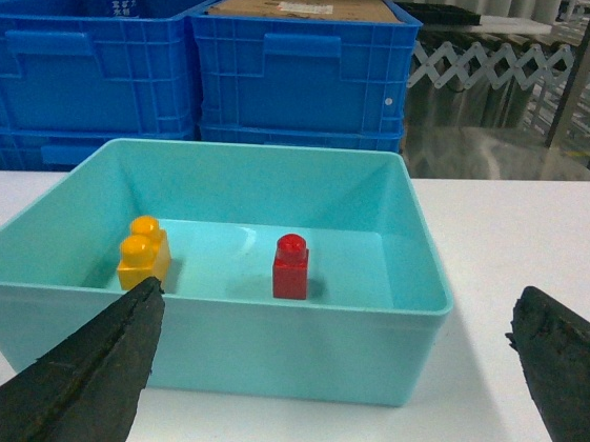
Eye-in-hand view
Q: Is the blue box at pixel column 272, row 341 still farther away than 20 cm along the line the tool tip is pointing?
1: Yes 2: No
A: 2
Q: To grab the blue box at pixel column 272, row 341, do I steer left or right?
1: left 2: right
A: 1
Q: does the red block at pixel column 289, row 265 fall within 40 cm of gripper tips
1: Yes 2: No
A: 1
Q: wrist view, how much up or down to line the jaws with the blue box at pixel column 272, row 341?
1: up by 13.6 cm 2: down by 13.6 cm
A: 2
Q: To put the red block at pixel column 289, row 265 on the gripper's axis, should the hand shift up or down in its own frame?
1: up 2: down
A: 2
